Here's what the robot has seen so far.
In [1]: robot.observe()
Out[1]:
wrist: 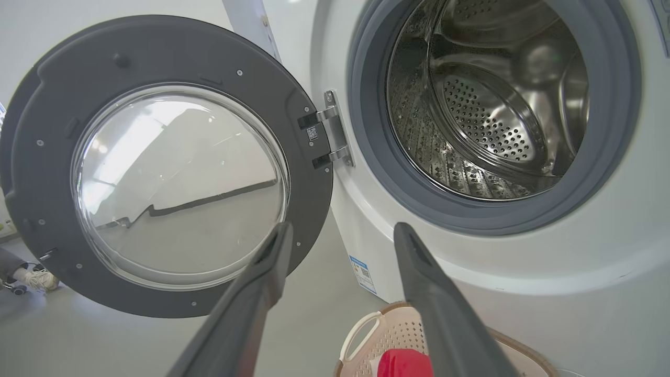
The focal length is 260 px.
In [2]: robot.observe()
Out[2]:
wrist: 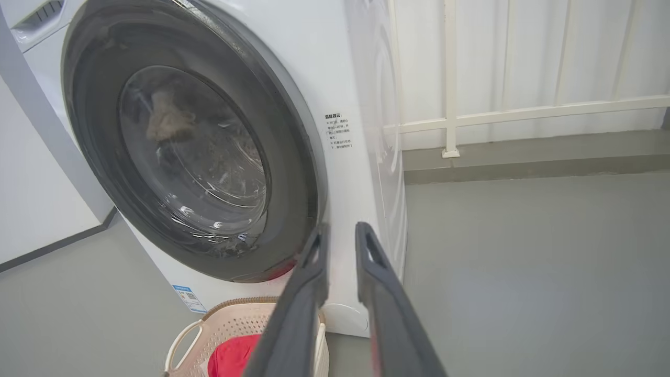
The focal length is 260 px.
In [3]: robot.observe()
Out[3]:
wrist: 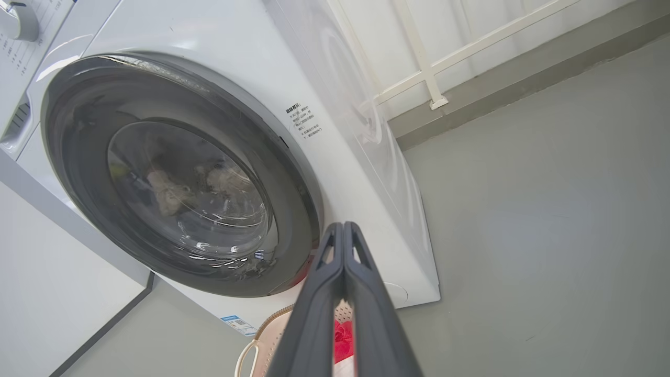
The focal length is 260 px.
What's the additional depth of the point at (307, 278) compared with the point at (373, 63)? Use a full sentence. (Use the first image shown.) The camera's distance to the point at (307, 278) is greater than its distance to the point at (373, 63) by 40.4 cm.
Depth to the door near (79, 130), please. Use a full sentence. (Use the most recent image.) The image puts the door near (79, 130) at a depth of 34.2 cm.
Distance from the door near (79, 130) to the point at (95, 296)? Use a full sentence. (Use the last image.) The estimated distance from the door near (79, 130) to the point at (95, 296) is 146.8 cm.
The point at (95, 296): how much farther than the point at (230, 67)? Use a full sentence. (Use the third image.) The range offset of the point at (95, 296) beyond the point at (230, 67) is 100.3 cm.
